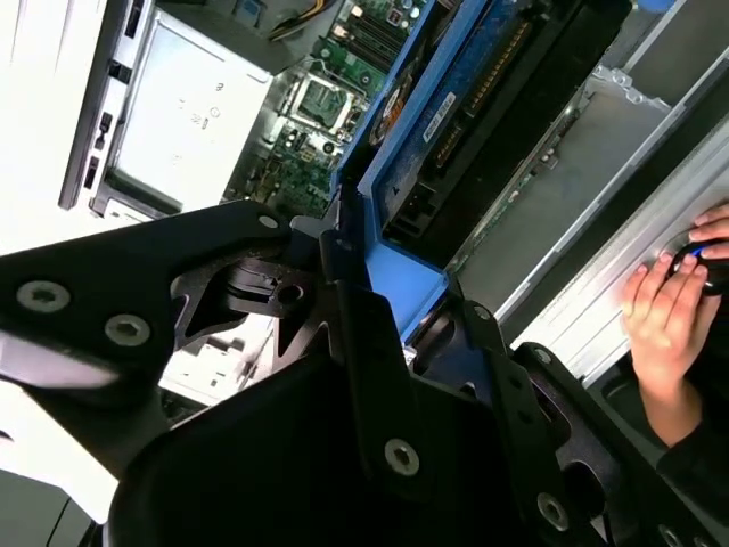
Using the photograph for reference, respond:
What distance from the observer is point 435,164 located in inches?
4.83

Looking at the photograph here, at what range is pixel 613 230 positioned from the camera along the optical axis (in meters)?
0.32

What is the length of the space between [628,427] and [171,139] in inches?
33.48

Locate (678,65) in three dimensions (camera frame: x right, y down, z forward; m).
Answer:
(0.240, -0.156, 0.339)

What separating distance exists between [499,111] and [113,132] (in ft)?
0.92

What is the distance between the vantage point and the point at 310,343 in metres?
0.10

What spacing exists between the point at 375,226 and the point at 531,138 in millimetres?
48

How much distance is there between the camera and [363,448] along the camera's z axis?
2.52 inches

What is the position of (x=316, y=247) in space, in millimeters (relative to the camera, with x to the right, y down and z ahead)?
(-12, -6, 116)

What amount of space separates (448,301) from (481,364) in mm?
33

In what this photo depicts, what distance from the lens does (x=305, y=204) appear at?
0.48 metres

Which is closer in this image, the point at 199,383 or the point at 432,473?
the point at 432,473

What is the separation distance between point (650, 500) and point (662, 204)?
496 mm

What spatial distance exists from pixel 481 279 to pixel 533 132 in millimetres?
345

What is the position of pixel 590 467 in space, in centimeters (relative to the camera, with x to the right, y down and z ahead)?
(5.0, 4.3, 9.8)

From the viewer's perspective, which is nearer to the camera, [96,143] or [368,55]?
[96,143]

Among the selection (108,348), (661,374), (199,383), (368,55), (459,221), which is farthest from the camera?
(199,383)

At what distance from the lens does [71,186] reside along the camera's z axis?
1.036 feet

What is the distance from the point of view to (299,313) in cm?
11.0

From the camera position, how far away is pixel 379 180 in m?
0.15

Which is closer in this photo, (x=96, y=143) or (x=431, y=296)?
(x=431, y=296)

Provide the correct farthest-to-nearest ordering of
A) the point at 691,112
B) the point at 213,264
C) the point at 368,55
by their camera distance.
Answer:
the point at 368,55 > the point at 691,112 > the point at 213,264

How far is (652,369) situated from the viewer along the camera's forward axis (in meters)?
0.53
